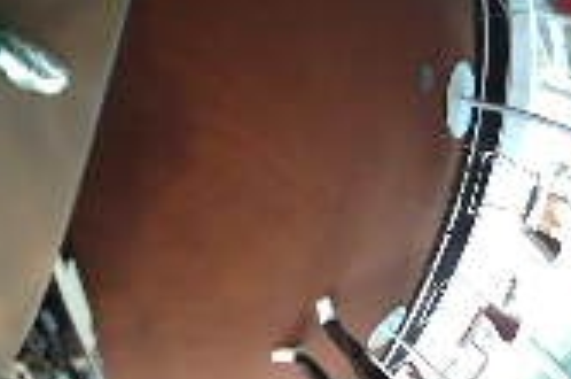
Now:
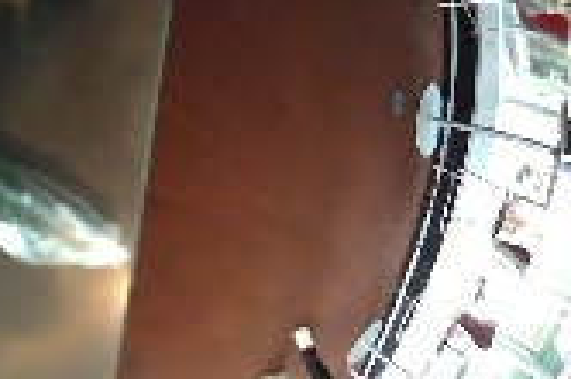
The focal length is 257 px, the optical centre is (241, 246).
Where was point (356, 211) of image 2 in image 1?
[382, 185]
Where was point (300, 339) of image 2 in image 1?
[322, 310]
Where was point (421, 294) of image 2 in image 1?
[448, 279]
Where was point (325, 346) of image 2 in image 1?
[346, 326]
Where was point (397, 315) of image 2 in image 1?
[422, 300]
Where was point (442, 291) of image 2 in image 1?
[469, 280]
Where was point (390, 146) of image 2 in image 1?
[418, 121]
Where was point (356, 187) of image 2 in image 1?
[382, 160]
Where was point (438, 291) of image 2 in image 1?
[466, 279]
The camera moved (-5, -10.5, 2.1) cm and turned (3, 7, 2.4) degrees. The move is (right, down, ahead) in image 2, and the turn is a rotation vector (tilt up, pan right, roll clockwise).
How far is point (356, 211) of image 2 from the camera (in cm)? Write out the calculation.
Same point in image 1: (382, 185)
Lens distortion: too large to triangulate
Depth ~ 147.9 cm
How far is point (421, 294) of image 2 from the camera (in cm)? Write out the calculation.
Same point in image 1: (448, 279)
Lens distortion: too large to triangulate
Depth ~ 227.0 cm
